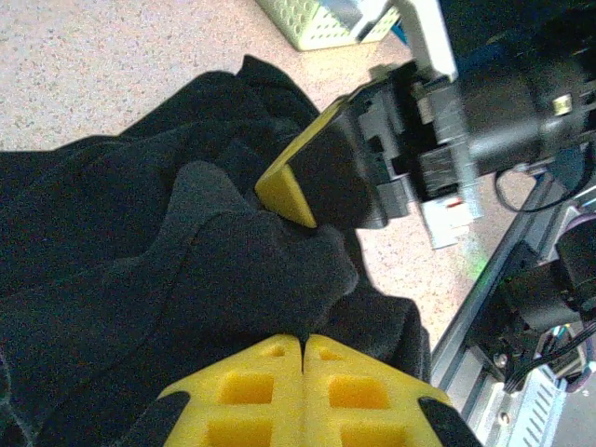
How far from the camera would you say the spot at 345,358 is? Approximately 77 millimeters
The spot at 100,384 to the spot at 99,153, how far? Approximately 174 millimeters
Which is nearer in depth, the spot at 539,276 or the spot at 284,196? The spot at 284,196
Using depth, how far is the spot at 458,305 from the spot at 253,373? Approximately 358 millimeters
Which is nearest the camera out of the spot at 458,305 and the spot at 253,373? The spot at 253,373
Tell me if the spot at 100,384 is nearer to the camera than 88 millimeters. Nope
